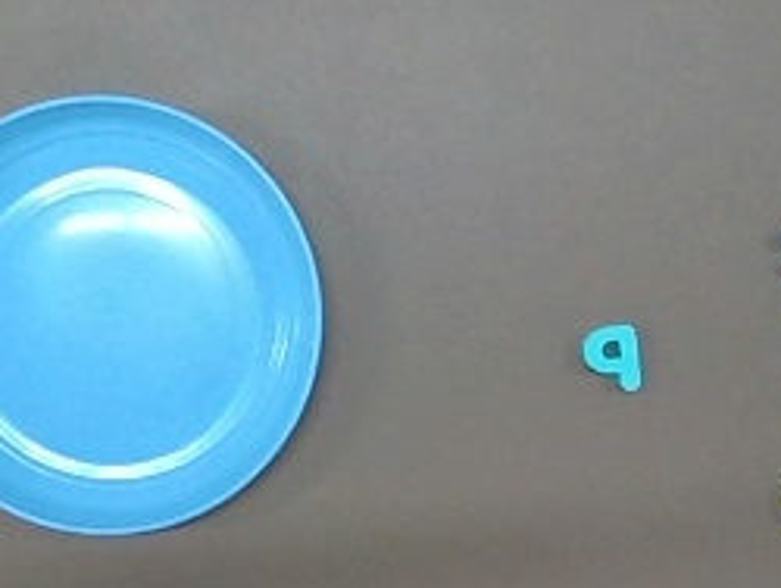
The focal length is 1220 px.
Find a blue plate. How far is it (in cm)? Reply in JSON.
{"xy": [98, 304], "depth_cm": 56.0}
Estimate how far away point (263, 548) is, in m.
0.58
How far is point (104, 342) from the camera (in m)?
0.56
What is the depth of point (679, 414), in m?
0.58
